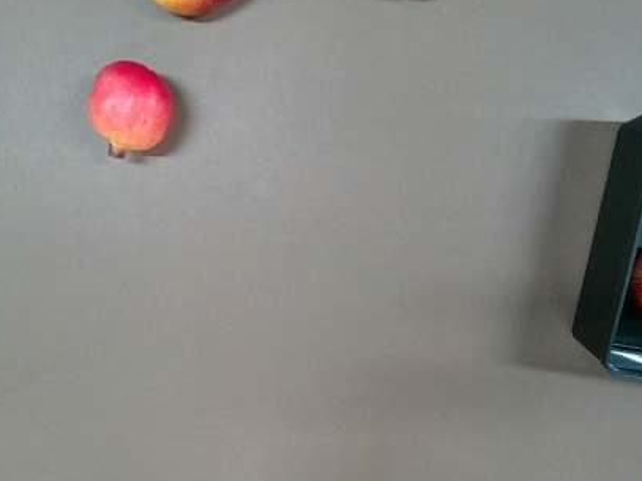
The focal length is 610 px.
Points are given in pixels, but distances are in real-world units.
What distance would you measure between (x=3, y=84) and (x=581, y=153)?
0.578 m

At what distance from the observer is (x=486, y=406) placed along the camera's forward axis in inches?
25.08

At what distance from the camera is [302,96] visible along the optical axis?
0.616 m

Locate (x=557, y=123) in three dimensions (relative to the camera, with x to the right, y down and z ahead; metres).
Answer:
(0.232, -0.113, 0.615)

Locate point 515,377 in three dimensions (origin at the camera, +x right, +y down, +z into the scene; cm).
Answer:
(20.4, 14.5, 63.4)

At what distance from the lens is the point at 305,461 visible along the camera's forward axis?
2.115 ft

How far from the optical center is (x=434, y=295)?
0.629 meters

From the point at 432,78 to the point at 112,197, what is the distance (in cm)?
34.1

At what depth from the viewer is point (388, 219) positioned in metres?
0.623

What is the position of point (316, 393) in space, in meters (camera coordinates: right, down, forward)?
(-0.005, 0.163, 0.638)

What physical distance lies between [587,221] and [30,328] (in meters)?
0.588

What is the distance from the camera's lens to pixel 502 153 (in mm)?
618

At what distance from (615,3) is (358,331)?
15.80 inches

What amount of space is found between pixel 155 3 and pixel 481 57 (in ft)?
1.050

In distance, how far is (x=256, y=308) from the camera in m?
0.632

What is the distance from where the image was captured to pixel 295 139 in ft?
2.031

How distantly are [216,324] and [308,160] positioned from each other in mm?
193

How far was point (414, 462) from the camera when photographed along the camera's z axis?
0.643 meters
